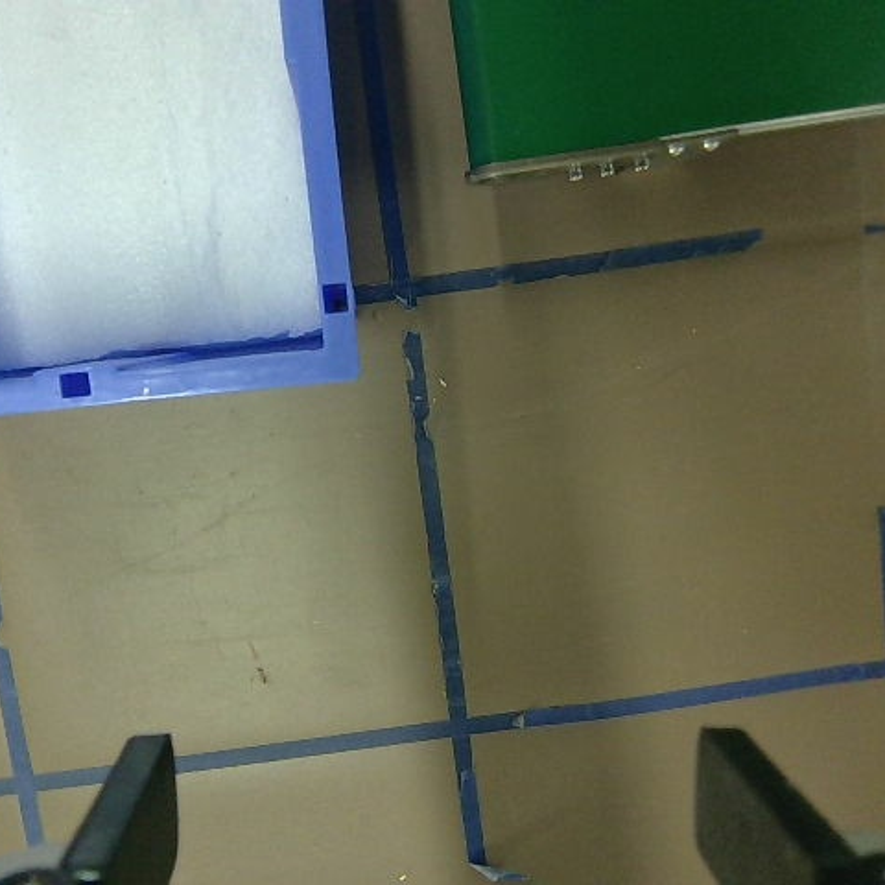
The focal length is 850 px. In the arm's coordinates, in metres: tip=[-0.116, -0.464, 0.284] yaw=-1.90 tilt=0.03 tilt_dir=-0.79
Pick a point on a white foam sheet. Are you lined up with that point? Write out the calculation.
White foam sheet: pixel (126, 152)
Spot straight below the gripper: (382, 509)
Error right in the picture ≈ -0.117 m
Error up in the picture ≈ 0.176 m
Picture right, in the arm's axes = (cos(yaw), sin(yaw)) = (cos(-1.90), sin(-1.90)) = (-0.323, -0.946)
Picture up, in the arm's axes = (-sin(yaw), cos(yaw)) = (0.946, -0.323)
Move = error right × picture right + error up × picture up = -0.117 × (-0.323, -0.946) + 0.176 × (0.946, -0.323) = (0.204, 0.054) m
New position = tip + move = (-0.116, -0.464) + (0.204, 0.054) = (0.088, -0.410) m
Distance to move = √(0.204² + 0.054²) = 0.211 m
Lined up (within 0.02 m)? 0.211 ≥ 0.02, so no
